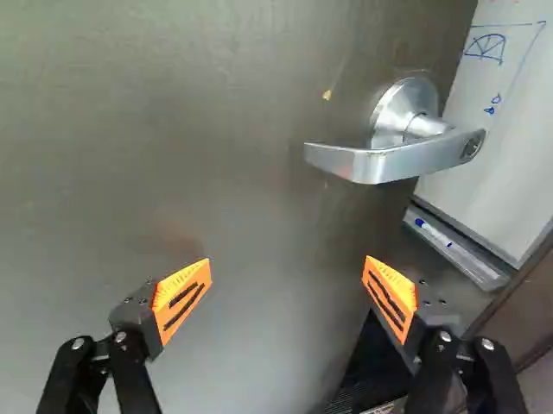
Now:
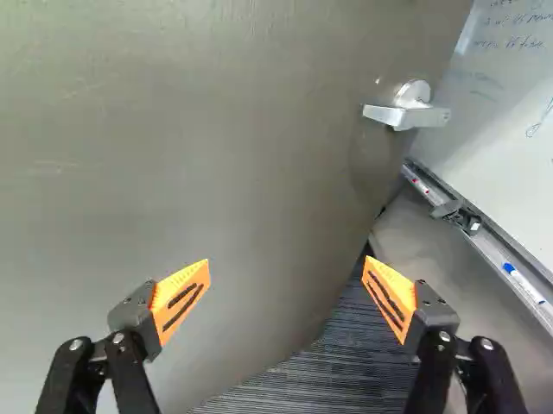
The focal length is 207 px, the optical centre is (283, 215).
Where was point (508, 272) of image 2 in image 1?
[419, 226]
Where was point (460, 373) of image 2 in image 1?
on the gripper
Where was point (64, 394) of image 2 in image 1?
on the gripper
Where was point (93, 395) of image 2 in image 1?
on the gripper
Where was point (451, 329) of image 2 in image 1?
on the gripper
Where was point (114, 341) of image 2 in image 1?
on the gripper
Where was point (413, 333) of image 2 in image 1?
on the gripper
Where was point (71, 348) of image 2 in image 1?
on the gripper
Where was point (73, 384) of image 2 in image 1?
on the gripper
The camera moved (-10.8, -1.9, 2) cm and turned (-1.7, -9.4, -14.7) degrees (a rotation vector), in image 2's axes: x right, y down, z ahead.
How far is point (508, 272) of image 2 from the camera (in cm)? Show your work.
Same point in image 1: (419, 226)
Lens distortion: too large to triangulate
Depth ~ 54.7 cm
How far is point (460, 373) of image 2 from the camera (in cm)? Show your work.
Same point in image 1: it moves with the camera, so can't triangulate
Depth ~ 10.5 cm
